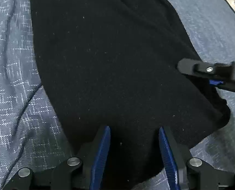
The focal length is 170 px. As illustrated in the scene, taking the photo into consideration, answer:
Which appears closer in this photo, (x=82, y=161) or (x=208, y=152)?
(x=82, y=161)

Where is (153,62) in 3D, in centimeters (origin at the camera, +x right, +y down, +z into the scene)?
(3.6, -3.2, 16.4)

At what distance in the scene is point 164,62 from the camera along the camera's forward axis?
16.8 centimetres

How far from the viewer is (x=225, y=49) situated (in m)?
0.392

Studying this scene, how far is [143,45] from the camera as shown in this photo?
169 millimetres

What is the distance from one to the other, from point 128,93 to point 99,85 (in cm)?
2.5

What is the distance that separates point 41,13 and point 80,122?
123 millimetres

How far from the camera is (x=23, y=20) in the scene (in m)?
0.155

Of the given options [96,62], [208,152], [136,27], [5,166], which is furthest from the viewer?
[208,152]

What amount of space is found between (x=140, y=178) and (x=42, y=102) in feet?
0.341

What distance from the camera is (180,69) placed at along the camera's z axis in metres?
0.168

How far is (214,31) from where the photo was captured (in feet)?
1.343

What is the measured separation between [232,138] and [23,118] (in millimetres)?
317

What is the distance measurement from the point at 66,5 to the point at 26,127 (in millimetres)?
129

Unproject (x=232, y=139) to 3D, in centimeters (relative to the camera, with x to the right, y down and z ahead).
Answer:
(20.8, 8.6, 24.9)

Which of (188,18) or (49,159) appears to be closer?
(49,159)

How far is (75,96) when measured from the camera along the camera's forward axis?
0.135 meters

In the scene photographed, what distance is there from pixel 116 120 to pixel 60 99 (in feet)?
0.161

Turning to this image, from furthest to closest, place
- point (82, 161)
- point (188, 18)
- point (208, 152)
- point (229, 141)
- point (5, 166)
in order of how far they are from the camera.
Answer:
point (188, 18)
point (229, 141)
point (208, 152)
point (5, 166)
point (82, 161)

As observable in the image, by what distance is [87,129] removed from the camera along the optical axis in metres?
0.127

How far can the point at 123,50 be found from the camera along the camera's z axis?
6.28 inches

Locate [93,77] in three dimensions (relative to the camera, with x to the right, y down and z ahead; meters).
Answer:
(-0.020, -0.015, 0.142)
